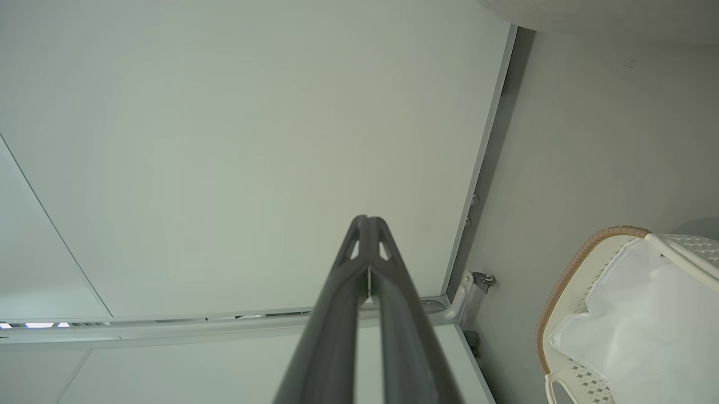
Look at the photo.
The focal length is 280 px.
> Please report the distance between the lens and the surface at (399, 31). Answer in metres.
Approximately 0.585 m
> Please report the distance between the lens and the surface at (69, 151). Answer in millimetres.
Approximately 621 mm
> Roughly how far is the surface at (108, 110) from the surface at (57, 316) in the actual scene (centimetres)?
Approximately 73.5 cm
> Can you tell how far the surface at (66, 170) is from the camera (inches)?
Approximately 25.2 in
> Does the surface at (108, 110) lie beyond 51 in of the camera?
No
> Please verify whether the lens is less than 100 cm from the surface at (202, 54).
Yes
